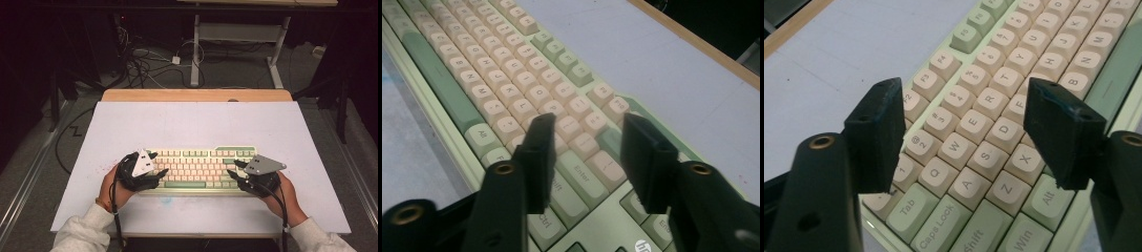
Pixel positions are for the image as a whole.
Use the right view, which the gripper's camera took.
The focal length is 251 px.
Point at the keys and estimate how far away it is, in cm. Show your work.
Position in the image: (961, 148)
Edge pixels: (944, 141), (968, 158)
Apparent span = sqrt((968 - 944)^2 + (158 - 141)^2) = 29 px
Physical span ≈ 1.7 cm
Depth = focal length * physical span / apparent span = 251 * 1.7 / 29 = 14.7 cm
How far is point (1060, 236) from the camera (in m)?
0.12
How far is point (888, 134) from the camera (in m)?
0.09
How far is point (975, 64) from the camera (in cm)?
17.5
